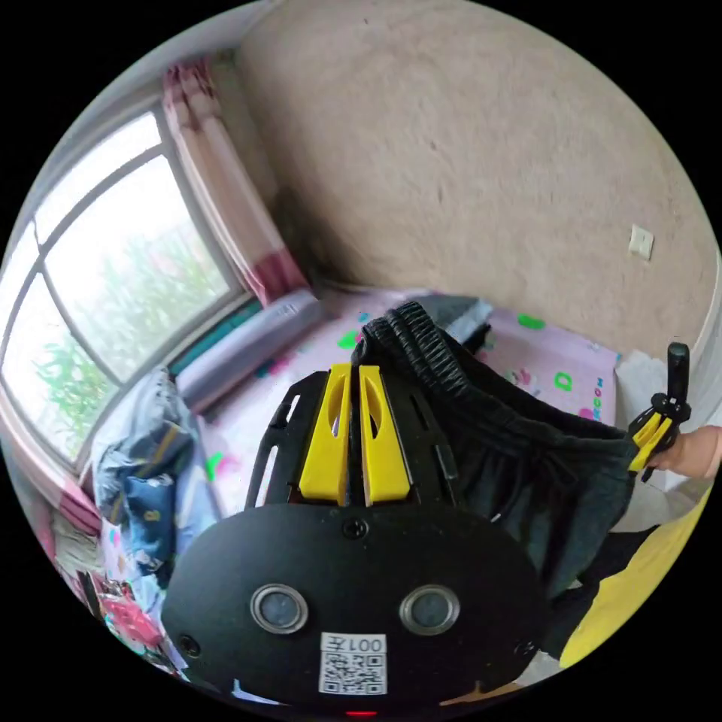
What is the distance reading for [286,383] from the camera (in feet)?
2.775

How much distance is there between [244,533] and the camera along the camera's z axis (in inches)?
1.62

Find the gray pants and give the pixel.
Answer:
(526, 465)

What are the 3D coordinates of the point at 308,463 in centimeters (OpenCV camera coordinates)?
(-2.0, 3.4, 6.8)

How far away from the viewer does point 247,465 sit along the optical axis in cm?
60.7

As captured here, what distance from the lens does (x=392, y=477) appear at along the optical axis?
0.216 feet

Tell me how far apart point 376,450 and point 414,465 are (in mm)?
15

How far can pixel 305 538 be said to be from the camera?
0.142ft

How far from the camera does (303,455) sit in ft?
0.233

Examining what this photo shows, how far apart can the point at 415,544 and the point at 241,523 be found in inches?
1.89

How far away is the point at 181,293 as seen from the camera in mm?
1026

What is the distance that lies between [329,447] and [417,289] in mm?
1050

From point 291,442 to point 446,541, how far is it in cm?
6.2

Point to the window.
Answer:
[113, 284]

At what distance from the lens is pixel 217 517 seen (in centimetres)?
47.7

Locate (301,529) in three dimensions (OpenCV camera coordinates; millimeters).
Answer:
(-17, 43, 45)

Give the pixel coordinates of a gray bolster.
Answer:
(249, 344)
